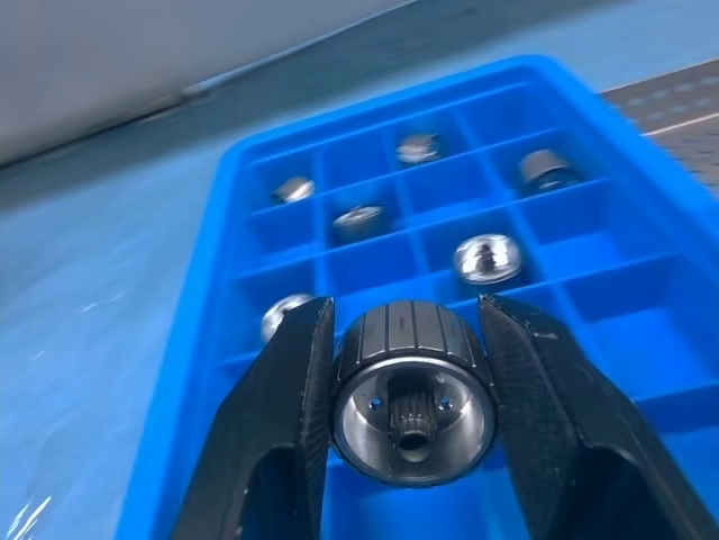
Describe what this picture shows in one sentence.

A dark two-fingered gripper holds a round, hollow metal part above a blue divided tray with several small shiny metal parts in its compartments.

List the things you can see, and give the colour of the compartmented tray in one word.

Blue

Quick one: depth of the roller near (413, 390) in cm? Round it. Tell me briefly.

Roughly 8 centimetres.

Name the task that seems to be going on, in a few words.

Sorting metal parts in a tray

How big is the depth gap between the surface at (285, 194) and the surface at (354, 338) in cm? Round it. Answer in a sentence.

It's 19 centimetres farther away.

